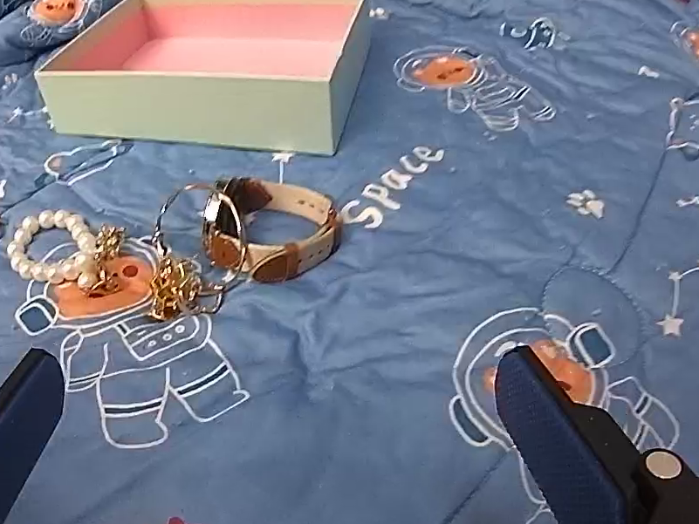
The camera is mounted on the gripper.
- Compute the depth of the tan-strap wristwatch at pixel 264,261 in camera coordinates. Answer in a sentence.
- The camera sees the tan-strap wristwatch at pixel 264,261 at a depth of 8.9 in.
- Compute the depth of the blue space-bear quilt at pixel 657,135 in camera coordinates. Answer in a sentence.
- The camera sees the blue space-bear quilt at pixel 657,135 at a depth of 10.8 in.
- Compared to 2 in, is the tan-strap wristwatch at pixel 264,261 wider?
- Yep
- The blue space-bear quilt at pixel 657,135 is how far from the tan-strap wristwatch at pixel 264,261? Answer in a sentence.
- In the real scene, the tan-strap wristwatch at pixel 264,261 and the blue space-bear quilt at pixel 657,135 are separated by 10.2 in, point to point.
